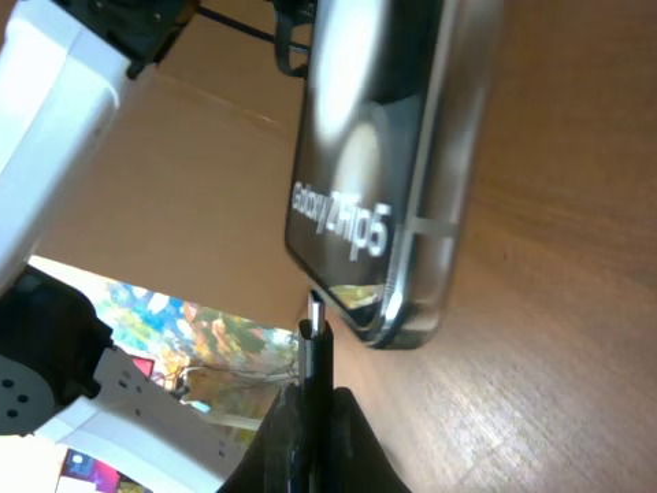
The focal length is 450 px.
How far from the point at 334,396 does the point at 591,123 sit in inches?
15.48

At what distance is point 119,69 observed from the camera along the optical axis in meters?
0.21

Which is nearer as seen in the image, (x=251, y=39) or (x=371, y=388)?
(x=371, y=388)

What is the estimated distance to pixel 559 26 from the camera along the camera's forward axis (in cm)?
45.7

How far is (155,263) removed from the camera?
2.799ft

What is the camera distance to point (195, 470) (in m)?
0.34

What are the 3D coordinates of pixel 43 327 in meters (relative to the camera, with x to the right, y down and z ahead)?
(-0.185, 0.053, 0.284)

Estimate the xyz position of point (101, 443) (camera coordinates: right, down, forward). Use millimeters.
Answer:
(-160, 138, 310)

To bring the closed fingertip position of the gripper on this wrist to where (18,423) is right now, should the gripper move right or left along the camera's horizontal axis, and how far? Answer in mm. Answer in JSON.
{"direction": "left", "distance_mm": 191}

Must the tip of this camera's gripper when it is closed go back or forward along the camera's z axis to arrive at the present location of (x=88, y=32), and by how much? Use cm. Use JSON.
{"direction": "forward", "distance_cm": 11.0}

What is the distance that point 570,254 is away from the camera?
1.181 ft

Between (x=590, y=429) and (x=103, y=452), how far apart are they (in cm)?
34.1

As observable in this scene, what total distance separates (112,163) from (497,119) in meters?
0.65

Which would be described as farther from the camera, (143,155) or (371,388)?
(143,155)

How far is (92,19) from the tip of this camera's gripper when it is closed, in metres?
0.21

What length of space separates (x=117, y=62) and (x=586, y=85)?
38.6cm

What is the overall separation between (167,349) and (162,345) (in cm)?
3.8

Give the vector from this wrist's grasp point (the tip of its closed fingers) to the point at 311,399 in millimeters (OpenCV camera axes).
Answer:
(-2, -5, -10)

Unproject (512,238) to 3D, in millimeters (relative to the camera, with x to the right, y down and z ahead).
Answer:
(176, -7, 426)

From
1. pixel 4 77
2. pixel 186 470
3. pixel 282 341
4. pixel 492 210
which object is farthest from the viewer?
pixel 282 341

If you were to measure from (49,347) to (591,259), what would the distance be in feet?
1.27

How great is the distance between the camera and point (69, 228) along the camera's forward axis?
80.2cm

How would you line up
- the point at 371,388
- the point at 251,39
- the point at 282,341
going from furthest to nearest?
the point at 282,341 > the point at 251,39 > the point at 371,388

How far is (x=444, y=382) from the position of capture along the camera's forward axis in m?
0.46

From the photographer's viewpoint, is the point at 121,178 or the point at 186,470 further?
the point at 121,178

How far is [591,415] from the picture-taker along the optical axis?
0.30 meters

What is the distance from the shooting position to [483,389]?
402mm
